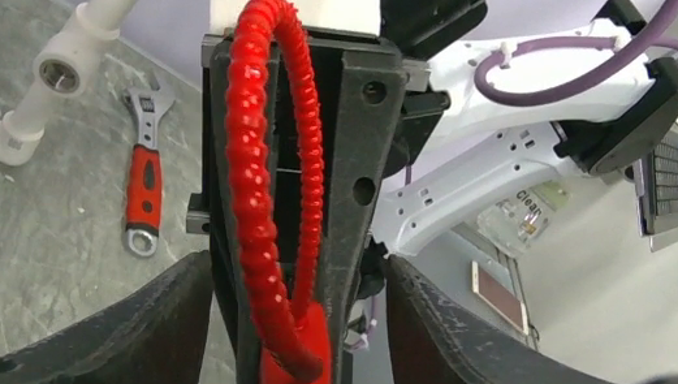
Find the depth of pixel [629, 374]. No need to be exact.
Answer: roughly 184 cm
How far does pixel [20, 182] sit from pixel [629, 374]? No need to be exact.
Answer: roughly 192 cm
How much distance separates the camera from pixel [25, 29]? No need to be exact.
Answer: roughly 60 cm
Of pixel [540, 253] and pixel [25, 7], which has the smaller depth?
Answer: pixel [25, 7]
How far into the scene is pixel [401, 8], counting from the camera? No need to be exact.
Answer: roughly 25 cm
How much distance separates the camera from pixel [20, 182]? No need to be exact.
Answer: roughly 50 cm
